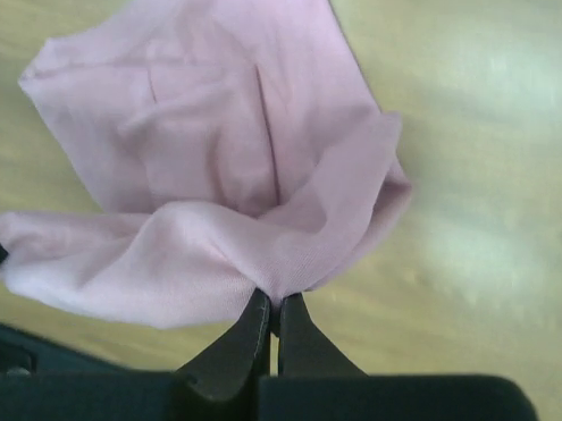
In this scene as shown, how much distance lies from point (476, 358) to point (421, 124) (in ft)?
0.668

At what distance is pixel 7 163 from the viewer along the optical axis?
39.2 centimetres

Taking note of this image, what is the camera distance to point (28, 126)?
14.87 inches

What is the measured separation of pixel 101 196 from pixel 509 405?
38.6 centimetres

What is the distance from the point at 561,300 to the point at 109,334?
400mm

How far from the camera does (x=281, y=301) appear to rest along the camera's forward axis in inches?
5.08

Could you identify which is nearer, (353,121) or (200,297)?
(200,297)

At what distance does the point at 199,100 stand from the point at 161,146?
0.049m

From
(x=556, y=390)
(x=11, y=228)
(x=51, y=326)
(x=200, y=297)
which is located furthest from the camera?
(x=51, y=326)

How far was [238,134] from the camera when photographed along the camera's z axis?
342 mm

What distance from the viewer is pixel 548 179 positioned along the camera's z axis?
1.029 feet

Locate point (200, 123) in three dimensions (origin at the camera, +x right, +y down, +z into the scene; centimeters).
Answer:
(-6.1, -6.6, 34.2)

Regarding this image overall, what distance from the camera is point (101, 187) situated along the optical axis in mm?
376

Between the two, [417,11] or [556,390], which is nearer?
[417,11]

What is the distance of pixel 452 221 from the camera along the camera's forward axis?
0.336m

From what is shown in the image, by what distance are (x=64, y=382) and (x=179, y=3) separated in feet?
1.105

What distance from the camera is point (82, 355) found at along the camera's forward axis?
44.0 cm

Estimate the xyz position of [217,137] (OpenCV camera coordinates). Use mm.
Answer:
(-48, -55, 346)

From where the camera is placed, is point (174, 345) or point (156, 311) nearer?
point (156, 311)

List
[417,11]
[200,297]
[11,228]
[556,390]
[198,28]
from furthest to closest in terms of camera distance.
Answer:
[556,390]
[198,28]
[417,11]
[11,228]
[200,297]

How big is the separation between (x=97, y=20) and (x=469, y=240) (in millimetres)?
325

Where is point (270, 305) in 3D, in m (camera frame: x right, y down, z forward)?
(-0.003, 0.027, 0.127)

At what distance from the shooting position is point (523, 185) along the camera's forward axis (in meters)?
0.318
